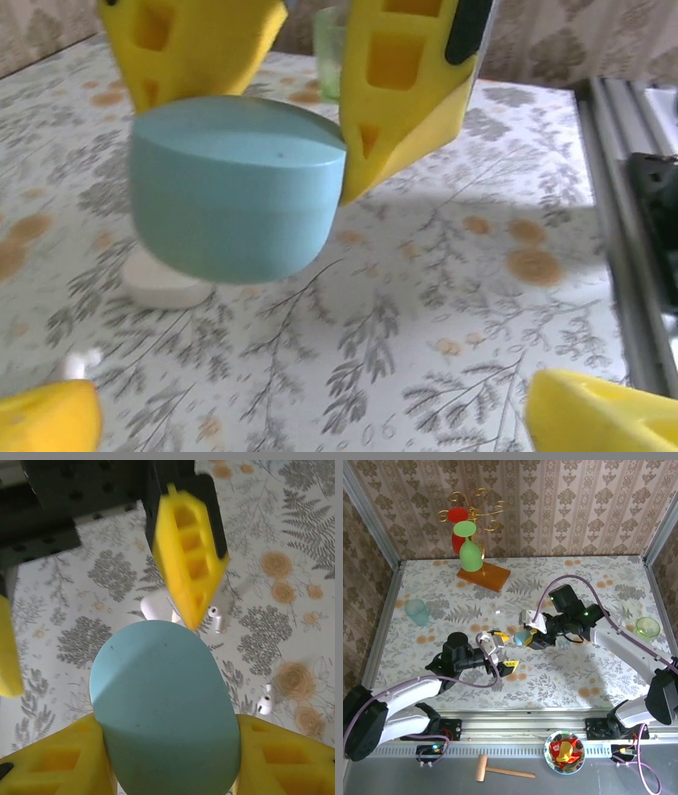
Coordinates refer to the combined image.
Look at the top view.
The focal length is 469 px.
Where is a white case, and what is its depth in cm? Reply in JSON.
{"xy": [167, 281], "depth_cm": 29.8}
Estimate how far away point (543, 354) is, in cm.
28.4
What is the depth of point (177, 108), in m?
0.091
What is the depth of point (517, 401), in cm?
26.0
